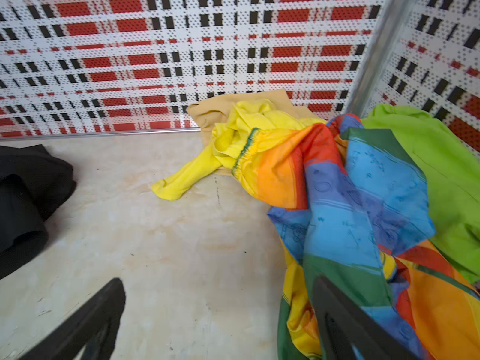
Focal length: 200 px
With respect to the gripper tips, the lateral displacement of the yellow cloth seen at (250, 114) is 58 mm to the right.
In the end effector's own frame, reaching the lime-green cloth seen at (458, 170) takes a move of 347 mm to the right, 37 mm down and 198 mm forward.
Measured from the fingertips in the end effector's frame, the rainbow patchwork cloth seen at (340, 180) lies 141 mm to the right, 22 mm down and 143 mm forward.
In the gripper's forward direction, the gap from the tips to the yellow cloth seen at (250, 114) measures 312 mm.
